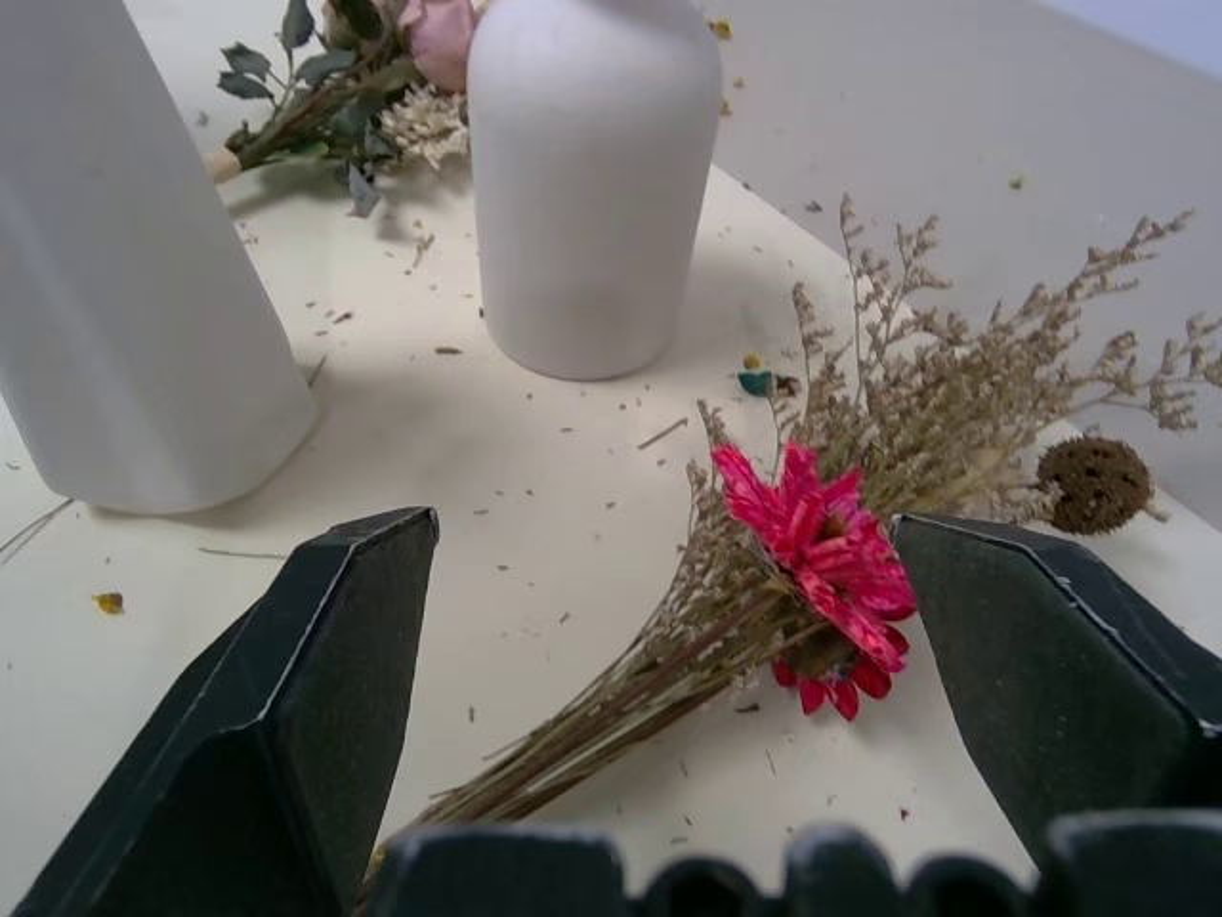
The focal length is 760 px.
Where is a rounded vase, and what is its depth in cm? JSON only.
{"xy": [590, 174], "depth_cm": 23.5}
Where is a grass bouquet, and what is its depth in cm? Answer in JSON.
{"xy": [839, 518], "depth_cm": 20.2}
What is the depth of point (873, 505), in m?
0.226
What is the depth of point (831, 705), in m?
0.220
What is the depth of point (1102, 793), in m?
0.066
